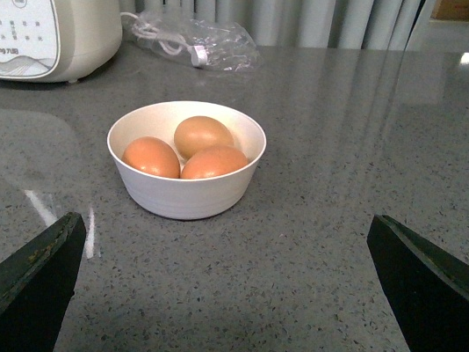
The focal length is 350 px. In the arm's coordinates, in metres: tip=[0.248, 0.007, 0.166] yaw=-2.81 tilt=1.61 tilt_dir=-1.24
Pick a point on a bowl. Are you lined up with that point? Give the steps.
Bowl: pixel (172, 198)
Going straight down, the gripper lands: below the image
Error right in the image ≈ -0.023 m
Error up in the image ≈ 0.112 m
Image right, in the arm's axes = (cos(yaw), sin(yaw)) = (cos(-2.81), sin(-2.81)) = (-0.946, -0.326)
Image up, in the arm's axes = (-sin(yaw), cos(yaw)) = (0.326, -0.946)
Move = error right · image right + error up · image up = -0.023 · (-0.946, -0.326) + 0.112 · (0.326, -0.946) = (0.058, -0.098) m
Target = tip + move = (0.248, 0.007) + (0.058, -0.098) = (0.306, -0.091) m
Distance to move = √(0.058² + (-0.098)²) = 0.114 m
Lined up (within 0.02 m)? 0.114 ≥ 0.02, so no
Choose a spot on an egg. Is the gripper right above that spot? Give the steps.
Egg: pixel (147, 154)
Going straight down, the gripper lands: below the image
Error right in the image ≈ -0.041 m
Error up in the image ≈ 0.143 m
Image right, in the arm's axes = (cos(yaw), sin(yaw)) = (cos(-2.81), sin(-2.81)) = (-0.946, -0.326)
Image up, in the arm's axes = (-sin(yaw), cos(yaw)) = (0.326, -0.946)
Move = error right · image right + error up · image up = -0.041 · (-0.946, -0.326) + 0.143 · (0.326, -0.946) = (0.085, -0.122) m
Target = tip + move = (0.248, 0.007) + (0.085, -0.122) = (0.333, -0.115) m
Distance to move = √(0.085² + (-0.122)²) = 0.149 m
Lined up (within 0.02 m)? 0.149 ≥ 0.02, so no
